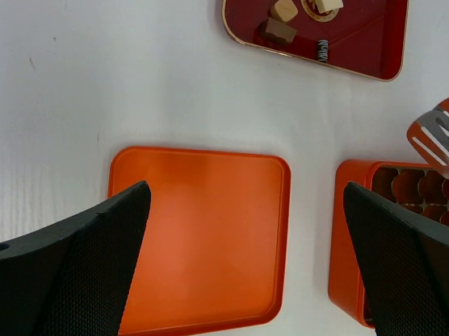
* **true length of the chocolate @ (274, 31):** 1.4 inches
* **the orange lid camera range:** 12.9 inches
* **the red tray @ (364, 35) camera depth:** 15.7 inches
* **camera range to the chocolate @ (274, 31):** 13.0 inches
